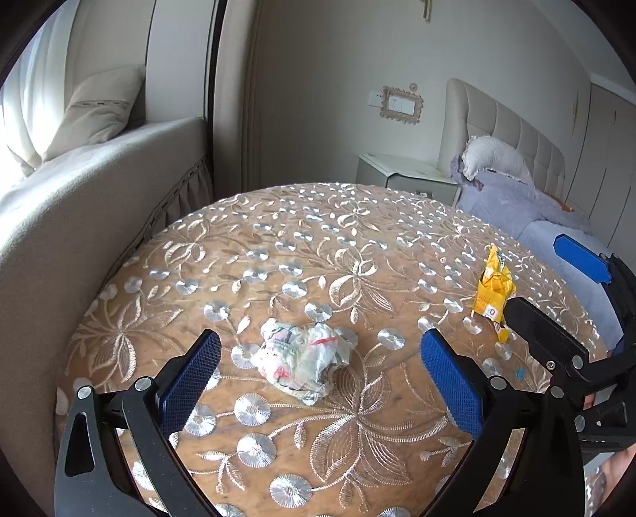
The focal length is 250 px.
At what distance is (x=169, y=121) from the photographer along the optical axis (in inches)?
24.63

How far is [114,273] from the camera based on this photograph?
23.1 cm

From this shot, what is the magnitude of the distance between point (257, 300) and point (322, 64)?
4.074 feet

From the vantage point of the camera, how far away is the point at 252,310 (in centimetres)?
20.8

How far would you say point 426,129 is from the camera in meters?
1.21

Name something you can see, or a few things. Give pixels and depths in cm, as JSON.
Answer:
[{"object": "crumpled white wrapper", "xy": [304, 358], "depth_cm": 13.8}]

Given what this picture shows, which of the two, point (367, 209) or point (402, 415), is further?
point (367, 209)

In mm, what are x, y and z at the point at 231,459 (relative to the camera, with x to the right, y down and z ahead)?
(-54, 119, 109)

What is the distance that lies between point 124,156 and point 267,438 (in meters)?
0.40

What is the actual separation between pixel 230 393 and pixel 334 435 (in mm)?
76

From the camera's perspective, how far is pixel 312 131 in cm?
114.0

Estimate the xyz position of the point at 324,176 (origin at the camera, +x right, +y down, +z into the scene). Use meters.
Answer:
(0.028, -0.507, 1.316)

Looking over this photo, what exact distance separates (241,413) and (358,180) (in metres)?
1.35

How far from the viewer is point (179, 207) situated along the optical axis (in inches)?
19.05

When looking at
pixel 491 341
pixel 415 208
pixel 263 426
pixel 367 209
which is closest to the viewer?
pixel 263 426

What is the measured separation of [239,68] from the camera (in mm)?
520

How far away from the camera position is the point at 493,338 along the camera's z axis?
20.5cm

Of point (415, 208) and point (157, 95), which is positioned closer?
point (415, 208)
